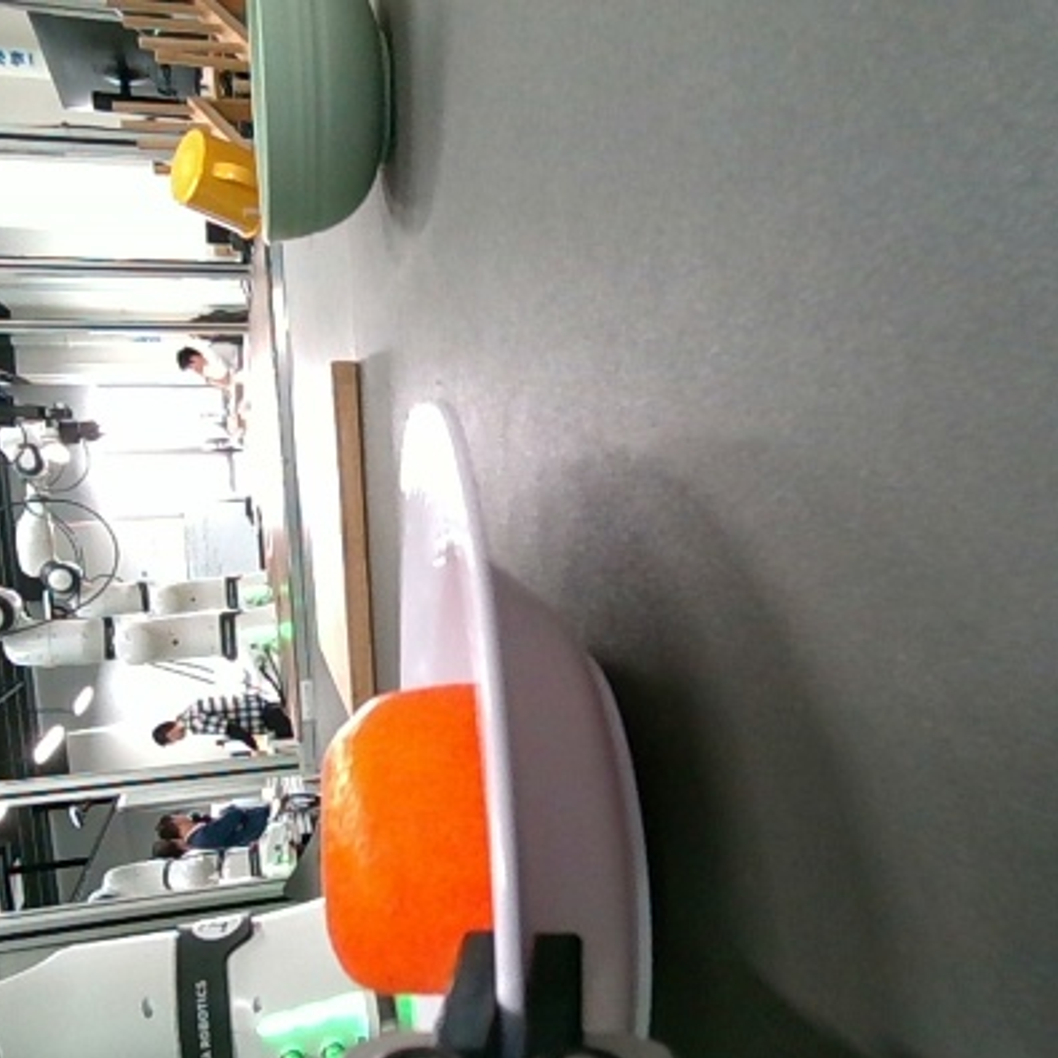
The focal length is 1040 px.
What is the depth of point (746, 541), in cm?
16.4
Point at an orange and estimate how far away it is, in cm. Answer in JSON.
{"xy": [404, 816], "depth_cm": 20.1}
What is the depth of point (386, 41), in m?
0.460
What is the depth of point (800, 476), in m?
0.148
